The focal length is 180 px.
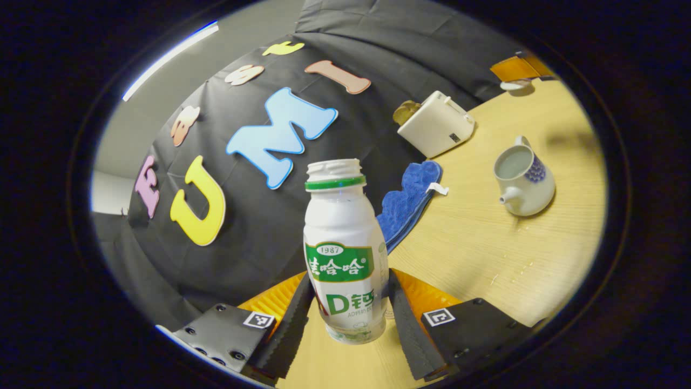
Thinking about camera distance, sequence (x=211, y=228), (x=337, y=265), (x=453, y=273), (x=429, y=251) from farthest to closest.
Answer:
(x=211, y=228) → (x=429, y=251) → (x=453, y=273) → (x=337, y=265)

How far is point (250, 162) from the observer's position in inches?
20.30

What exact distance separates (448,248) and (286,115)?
64.0 cm

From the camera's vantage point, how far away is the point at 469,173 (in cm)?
30.9

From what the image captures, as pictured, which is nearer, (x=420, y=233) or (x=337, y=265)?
(x=337, y=265)

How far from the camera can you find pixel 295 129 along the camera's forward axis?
0.533 metres

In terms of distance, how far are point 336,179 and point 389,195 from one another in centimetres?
44.0

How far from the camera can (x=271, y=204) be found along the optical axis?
52.3cm

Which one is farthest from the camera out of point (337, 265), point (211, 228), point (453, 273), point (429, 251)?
point (211, 228)

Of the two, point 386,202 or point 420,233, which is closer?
point 420,233

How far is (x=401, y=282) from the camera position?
10.4cm

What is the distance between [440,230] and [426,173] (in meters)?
0.216

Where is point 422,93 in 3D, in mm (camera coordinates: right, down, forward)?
(320, -486, 540)

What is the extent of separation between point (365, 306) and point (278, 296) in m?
0.057

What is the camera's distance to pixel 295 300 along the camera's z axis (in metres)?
0.086

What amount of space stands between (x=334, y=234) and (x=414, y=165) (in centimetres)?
49.5

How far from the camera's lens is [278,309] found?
7.5 centimetres

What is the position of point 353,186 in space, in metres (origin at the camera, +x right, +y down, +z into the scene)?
(0.005, -0.007, 0.095)

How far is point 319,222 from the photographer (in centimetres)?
9.2

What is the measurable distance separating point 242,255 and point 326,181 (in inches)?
23.78

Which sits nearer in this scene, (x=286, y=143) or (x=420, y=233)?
(x=420, y=233)

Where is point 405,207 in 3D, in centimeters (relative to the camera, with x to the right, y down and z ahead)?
(14.5, 2.8, 39.9)

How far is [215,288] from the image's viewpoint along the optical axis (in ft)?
1.597
